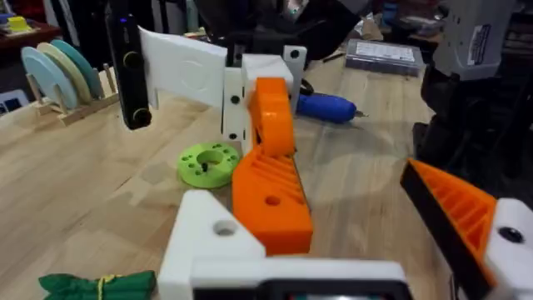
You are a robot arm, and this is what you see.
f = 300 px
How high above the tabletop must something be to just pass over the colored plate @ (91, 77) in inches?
Its top is 4.6 inches up.
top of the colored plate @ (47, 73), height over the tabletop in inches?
It reaches 4.3 inches.
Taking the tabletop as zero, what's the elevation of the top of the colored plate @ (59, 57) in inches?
Its top is 4.6 inches up.
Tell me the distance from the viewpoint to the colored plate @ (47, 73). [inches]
About 19.4 inches from the camera.
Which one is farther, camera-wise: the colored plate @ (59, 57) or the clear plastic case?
I'd go with the clear plastic case.
